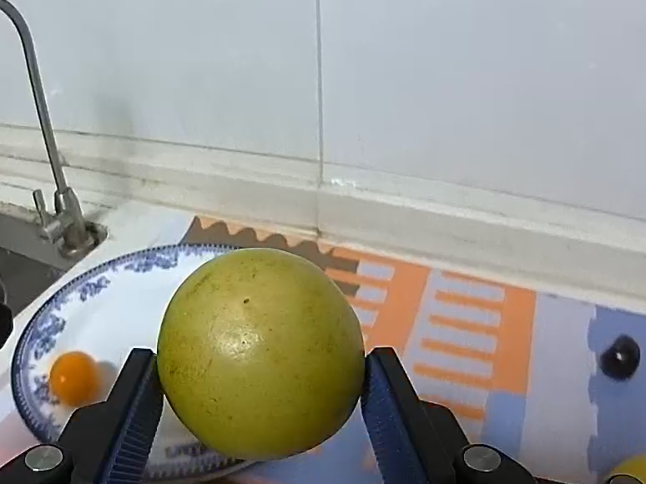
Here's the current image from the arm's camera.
Question: Suppose two copies of the plate at pixel (108, 311) slid sideways at the same speed in opposite directions. Which way, right or left, is the one that exits the photo last going?
Answer: Right

Question: Assuming grippers parked at each side edge of the image and the closer one picks things up, will the left gripper pick up the plate at pixel (108, 311)?
Answer: Yes

